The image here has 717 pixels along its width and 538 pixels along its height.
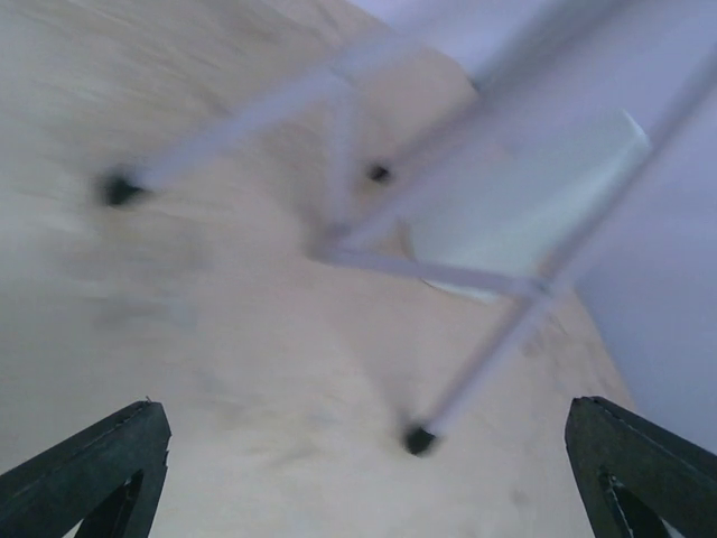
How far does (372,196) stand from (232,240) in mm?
165

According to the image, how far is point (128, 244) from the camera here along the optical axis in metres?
0.245

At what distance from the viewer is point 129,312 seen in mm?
229

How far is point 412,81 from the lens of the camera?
600 mm

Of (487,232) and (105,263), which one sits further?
(487,232)

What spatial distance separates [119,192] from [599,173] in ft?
1.064

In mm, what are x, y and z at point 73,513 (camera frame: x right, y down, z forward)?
(-44, 37, 67)

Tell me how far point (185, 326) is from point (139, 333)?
0.025 metres

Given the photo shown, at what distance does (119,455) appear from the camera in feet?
0.256

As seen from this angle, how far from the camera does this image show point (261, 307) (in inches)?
11.13

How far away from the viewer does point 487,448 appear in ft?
1.171

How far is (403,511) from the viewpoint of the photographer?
11.03 inches

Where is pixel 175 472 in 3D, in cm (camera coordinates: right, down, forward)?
(-8.9, 9.7, 20.9)

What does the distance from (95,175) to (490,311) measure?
36.6 centimetres

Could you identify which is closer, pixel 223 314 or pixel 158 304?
pixel 158 304

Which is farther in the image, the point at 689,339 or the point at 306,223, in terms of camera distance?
the point at 689,339

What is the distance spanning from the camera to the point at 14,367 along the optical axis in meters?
0.188

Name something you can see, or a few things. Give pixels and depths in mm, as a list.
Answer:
- metronome (528,214): 351 mm
